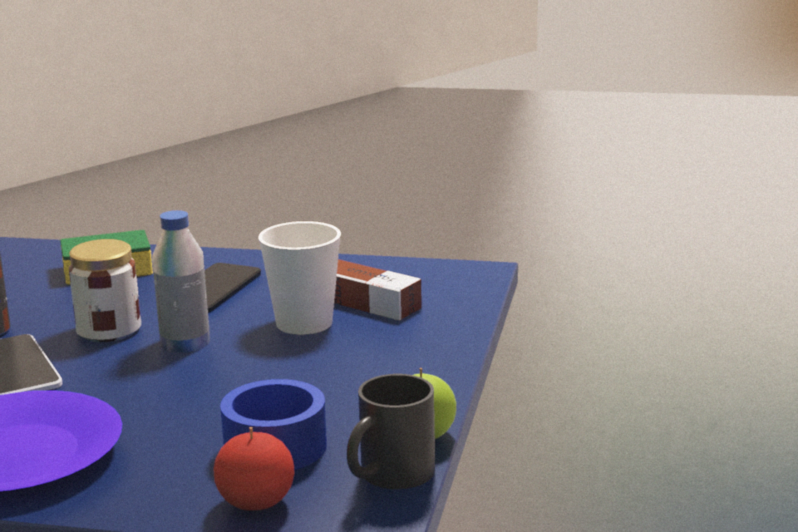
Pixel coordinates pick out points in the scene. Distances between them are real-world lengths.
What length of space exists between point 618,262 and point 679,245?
23.3 cm

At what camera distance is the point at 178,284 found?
1423 mm

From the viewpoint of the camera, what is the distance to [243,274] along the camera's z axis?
164.9cm

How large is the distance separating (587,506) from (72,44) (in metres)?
2.838

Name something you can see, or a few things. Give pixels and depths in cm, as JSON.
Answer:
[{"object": "bottle", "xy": [179, 287], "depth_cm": 142.4}, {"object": "jar", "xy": [104, 290], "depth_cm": 145.6}]

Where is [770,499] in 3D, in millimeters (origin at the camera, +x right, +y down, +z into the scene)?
(710, 446, 2503)

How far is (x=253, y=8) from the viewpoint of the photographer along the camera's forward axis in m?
5.124

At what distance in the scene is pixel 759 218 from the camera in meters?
4.042

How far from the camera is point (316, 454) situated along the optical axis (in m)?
1.215

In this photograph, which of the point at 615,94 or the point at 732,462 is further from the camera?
the point at 615,94

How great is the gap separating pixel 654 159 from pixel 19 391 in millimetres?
3598

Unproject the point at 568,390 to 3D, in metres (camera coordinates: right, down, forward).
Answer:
(0.382, 0.280, 2.962)

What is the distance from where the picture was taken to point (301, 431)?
1.193m

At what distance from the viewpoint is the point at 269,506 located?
44.40 inches

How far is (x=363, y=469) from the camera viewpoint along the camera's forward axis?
114.5 centimetres

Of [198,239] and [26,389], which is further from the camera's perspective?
[198,239]

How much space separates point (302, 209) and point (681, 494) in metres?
2.002

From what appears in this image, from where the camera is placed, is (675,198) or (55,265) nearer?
(55,265)
